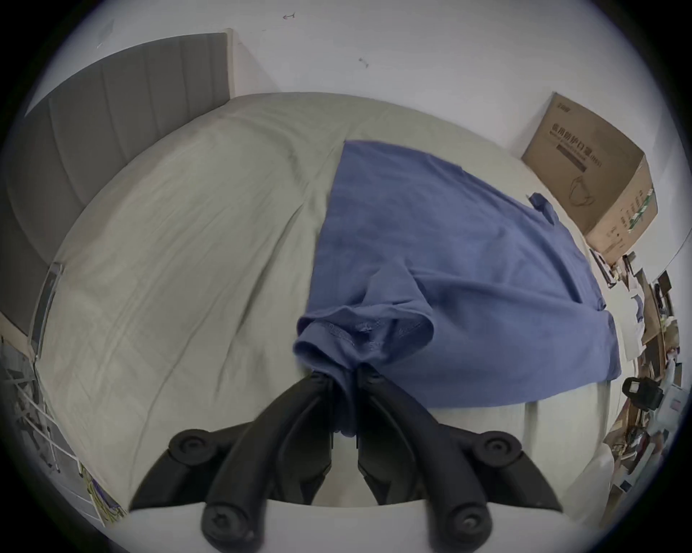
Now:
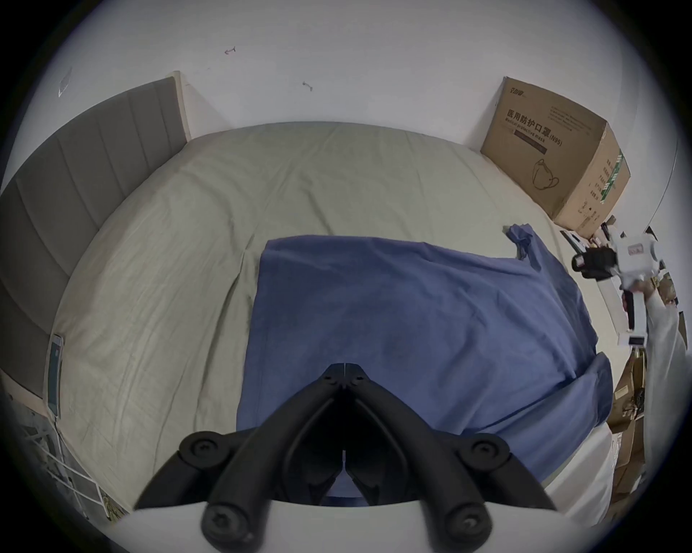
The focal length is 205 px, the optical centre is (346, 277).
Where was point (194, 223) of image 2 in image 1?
[246, 155]
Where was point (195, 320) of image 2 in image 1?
[241, 242]
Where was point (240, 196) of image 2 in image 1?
[300, 139]
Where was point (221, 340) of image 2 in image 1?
[276, 267]
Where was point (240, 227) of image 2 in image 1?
[303, 163]
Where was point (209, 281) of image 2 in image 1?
[265, 204]
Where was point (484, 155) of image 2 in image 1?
[525, 163]
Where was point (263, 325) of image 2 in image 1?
[337, 256]
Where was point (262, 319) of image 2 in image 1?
[336, 250]
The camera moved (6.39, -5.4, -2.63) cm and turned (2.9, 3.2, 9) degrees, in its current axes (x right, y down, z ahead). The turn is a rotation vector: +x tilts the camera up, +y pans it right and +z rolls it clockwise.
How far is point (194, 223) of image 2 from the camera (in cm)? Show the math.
In image 1: (246, 155)
Lens distortion: too large to triangulate
Depth: about 27.0 cm
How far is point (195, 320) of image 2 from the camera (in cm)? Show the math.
In image 1: (241, 242)
Lens distortion: too large to triangulate
Depth: about 18.2 cm
